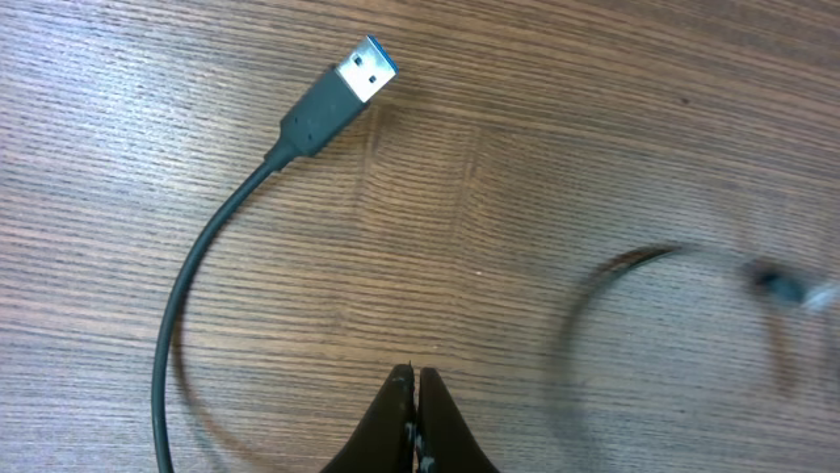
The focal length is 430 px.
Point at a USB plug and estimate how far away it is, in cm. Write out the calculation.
Position in the image: (334, 100)
Opposite edges: (309, 88), (345, 124)
Size in pixels = √((345 − 309)² + (124 − 88)²) = 51 px
True size ≈ 1.5 cm
Depth = focal length × true size ÷ size in pixels = 430 × 1.5 ÷ 51 = 12.6 cm
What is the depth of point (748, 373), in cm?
18.6
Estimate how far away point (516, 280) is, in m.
0.164
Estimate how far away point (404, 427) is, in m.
0.068
